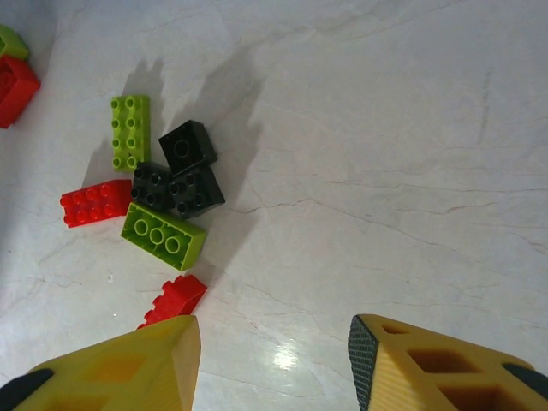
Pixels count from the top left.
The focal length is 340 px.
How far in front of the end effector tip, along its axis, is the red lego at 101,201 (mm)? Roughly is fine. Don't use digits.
one hundred eighty-eight millimetres
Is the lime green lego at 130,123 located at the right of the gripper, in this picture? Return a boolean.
false
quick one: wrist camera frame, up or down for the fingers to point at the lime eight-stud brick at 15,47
up
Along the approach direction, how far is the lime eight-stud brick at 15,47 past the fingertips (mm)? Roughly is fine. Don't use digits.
two hundred seventy-three millimetres
